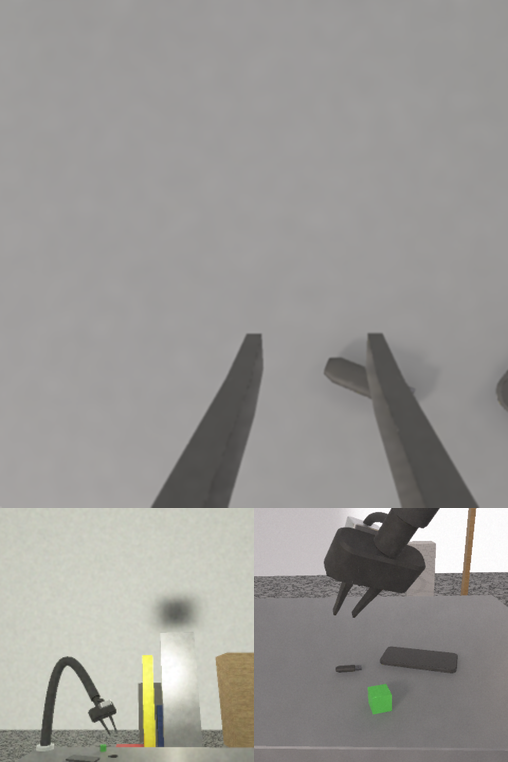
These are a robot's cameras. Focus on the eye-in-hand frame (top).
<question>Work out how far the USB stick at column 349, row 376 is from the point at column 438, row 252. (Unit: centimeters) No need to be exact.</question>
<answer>8 cm</answer>
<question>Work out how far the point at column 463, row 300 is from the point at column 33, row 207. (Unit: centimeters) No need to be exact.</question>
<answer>33 cm</answer>
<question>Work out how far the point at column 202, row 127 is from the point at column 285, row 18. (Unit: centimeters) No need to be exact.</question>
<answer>10 cm</answer>
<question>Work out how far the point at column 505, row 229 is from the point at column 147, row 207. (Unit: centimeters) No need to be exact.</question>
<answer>24 cm</answer>
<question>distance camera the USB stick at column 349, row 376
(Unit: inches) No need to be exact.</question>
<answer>8 in</answer>
